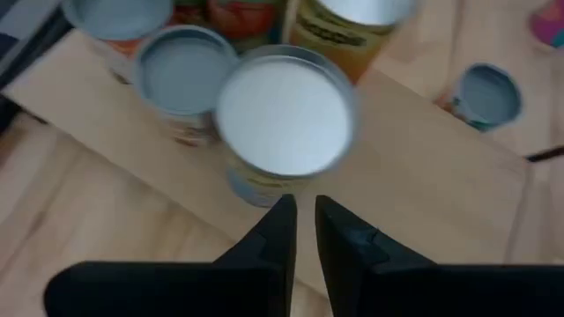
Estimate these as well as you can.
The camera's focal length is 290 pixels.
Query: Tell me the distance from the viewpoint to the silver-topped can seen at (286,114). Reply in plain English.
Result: Estimated at 13.0 centimetres.
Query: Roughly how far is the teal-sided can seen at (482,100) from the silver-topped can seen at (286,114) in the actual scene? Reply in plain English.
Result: Looks like 23.7 centimetres.
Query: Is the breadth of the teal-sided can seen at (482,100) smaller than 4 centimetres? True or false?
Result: False.
